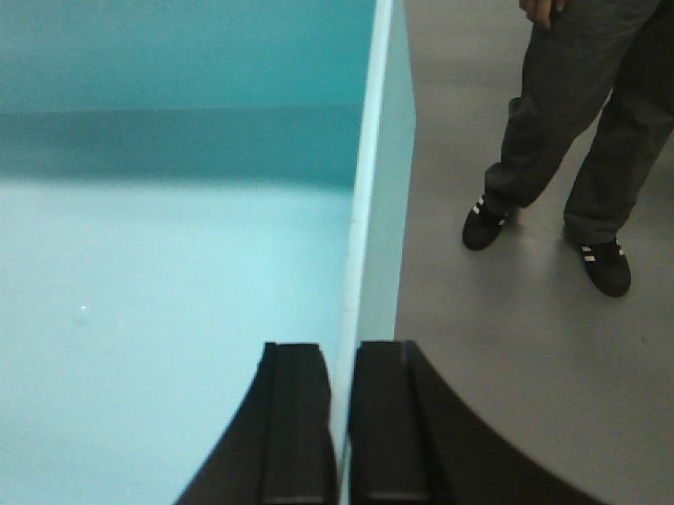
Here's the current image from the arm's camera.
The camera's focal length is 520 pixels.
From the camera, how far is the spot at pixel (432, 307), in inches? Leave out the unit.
53.1
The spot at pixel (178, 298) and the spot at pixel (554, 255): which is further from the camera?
spot at pixel (554, 255)
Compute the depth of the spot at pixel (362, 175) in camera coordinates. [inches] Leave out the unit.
5.1
